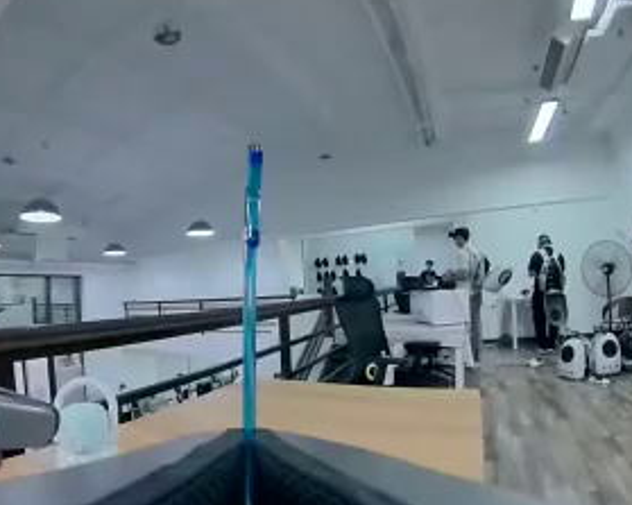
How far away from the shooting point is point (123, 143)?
4174mm

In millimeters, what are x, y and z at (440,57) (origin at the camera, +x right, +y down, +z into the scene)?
(1407, -2107, 3435)

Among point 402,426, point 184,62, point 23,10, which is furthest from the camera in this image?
point 184,62

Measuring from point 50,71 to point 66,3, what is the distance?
91.9 cm

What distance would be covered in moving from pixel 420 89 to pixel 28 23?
412.3 cm

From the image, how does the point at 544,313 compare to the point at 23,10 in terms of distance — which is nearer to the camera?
the point at 23,10

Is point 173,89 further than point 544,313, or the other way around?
point 544,313

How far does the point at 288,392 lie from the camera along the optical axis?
1.043 meters

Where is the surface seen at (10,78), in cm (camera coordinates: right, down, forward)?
(-305.8, -186.0, 244.1)

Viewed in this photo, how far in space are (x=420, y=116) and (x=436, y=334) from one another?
10.868 feet

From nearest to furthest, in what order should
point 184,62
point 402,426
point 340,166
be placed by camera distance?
point 402,426, point 184,62, point 340,166

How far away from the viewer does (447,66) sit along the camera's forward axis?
3597 mm

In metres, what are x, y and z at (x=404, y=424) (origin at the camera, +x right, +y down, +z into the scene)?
(0.213, 0.395, 0.743)

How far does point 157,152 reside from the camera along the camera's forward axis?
4.646 meters

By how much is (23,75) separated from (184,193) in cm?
333.7

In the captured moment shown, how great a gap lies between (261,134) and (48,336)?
4555mm

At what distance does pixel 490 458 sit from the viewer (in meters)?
1.824

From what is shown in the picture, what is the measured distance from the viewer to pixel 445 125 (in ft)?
16.225

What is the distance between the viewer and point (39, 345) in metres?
0.648

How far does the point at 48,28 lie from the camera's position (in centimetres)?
213.6

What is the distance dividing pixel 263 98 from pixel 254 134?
0.871 m

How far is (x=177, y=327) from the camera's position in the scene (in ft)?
3.557

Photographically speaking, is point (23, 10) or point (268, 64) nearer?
point (23, 10)
